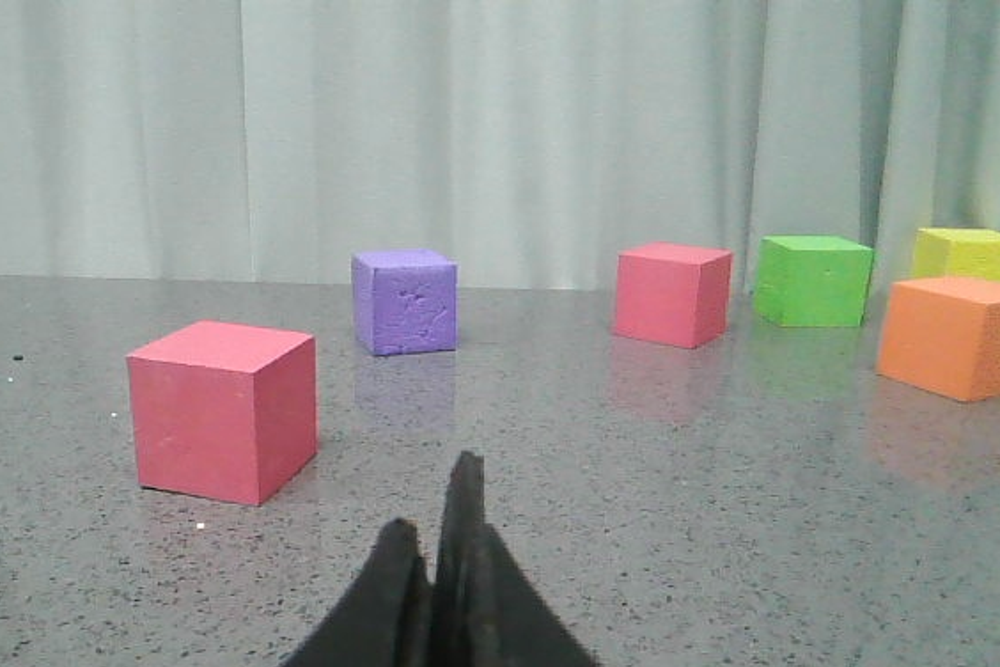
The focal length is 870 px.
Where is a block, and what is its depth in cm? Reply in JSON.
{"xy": [224, 391], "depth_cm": 35.9}
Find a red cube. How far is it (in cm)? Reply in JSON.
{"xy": [672, 288], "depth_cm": 60.3}
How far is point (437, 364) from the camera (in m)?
0.567
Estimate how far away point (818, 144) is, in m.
0.730
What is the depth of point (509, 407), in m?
0.493
